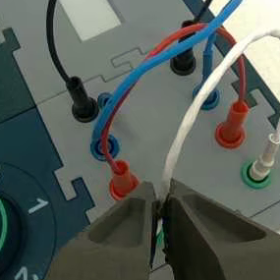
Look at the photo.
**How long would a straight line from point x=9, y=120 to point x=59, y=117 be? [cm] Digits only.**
2.6

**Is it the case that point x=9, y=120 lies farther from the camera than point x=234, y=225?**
Yes.

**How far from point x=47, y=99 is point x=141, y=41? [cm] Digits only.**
5.9

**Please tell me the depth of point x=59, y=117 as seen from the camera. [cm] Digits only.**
21.0

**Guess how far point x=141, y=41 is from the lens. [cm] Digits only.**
22.4

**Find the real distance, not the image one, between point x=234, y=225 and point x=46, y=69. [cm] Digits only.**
15.2

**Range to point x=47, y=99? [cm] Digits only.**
21.5

